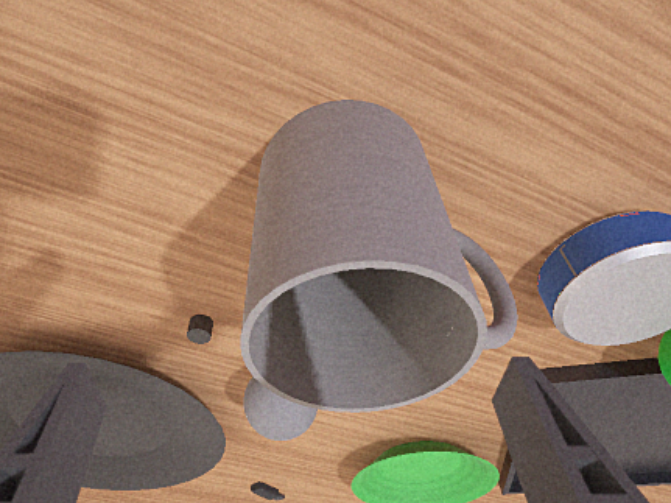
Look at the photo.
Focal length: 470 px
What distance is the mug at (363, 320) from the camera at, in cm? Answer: 24
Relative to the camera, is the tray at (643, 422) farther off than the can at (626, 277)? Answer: yes
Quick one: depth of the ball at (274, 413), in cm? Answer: 32
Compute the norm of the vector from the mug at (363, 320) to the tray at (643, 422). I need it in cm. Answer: 35
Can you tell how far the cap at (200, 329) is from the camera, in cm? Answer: 31
